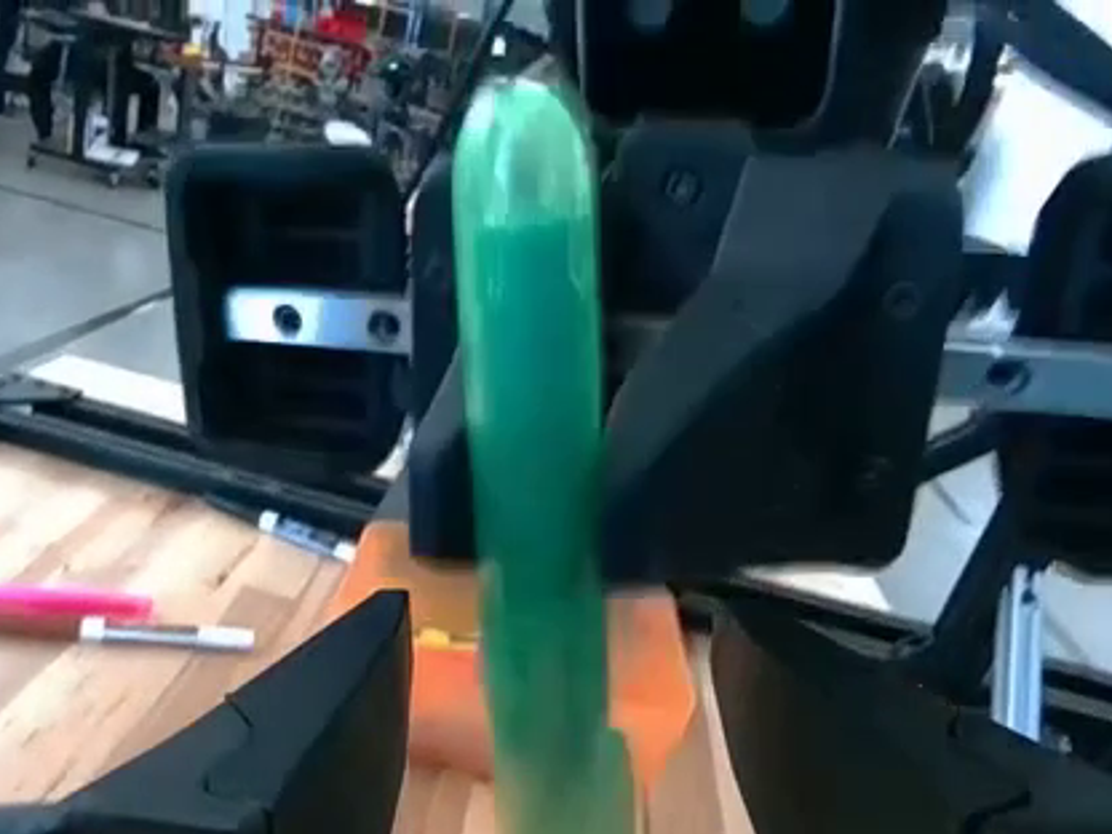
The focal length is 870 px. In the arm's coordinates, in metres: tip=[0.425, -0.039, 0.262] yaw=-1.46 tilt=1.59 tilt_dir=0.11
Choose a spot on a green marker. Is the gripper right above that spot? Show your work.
Green marker: pixel (527, 257)
Spot straight below the gripper: (580, 640)
Offset right in the picture ~ -0.020 m
Offset up in the picture ~ -0.035 m (measured in the arm's xy plane; from this camera angle, the point appears above the landing spot)
Picture right, in the arm's axes = (cos(yaw), sin(yaw)) = (cos(-1.46), sin(-1.46)) = (0.111, -0.994)
Picture up, in the arm's axes = (-sin(yaw), cos(yaw)) = (0.994, 0.111)
Move = offset right * picture right + offset up * picture up = -0.020 * (0.111, -0.994) + (-0.035) * (0.994, 0.111) = (-0.037, 0.016) m
New position = tip + move = (0.425, -0.039) + (-0.037, 0.016) = (0.388, -0.023) m
Length of the move = sqrt((-0.037)**2 + 0.016**2) = 0.040 m
Lined up (within 0.02 m)? 0.040 >= 0.02, so no
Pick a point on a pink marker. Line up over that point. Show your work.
Pink marker: pixel (9, 600)
Spot straight below the gripper: (580, 640)
Offset right in the picture ~ -0.225 m
Offset up in the picture ~ 0.317 m
Picture right, in the arm's axes = (cos(yaw), sin(yaw)) = (cos(-1.46), sin(-1.46)) = (0.111, -0.994)
Picture up, in the arm's axes = (-sin(yaw), cos(yaw)) = (0.994, 0.111)
Move = offset right * picture right + offset up * picture up = -0.225 * (0.111, -0.994) + 0.317 * (0.994, 0.111) = (0.290, 0.259) m
New position = tip + move = (0.425, -0.039) + (0.290, 0.259) = (0.715, 0.220) m
Length of the move = sqrt(0.290**2 + 0.259**2) = 0.389 m
Lined up before the move (within 0.02 m)? 0.389 >= 0.02, so no
